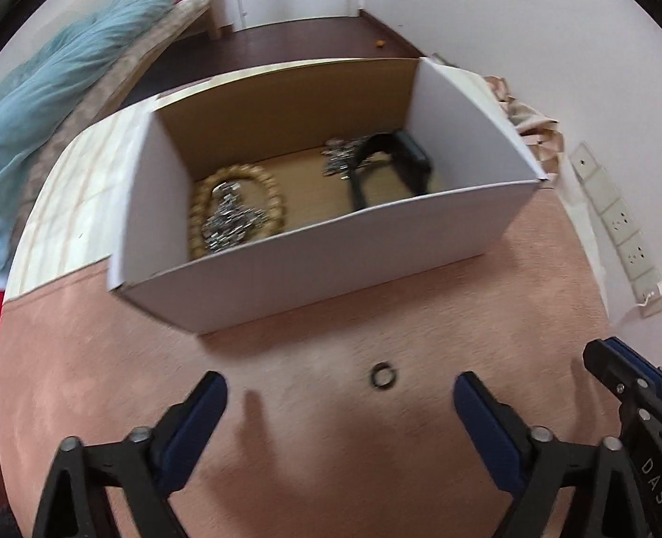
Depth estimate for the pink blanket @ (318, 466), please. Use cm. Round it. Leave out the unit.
12

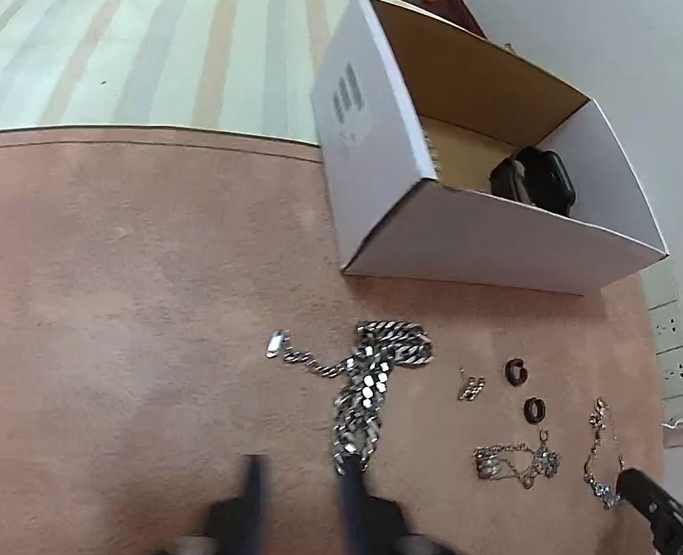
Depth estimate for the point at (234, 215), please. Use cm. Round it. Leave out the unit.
17

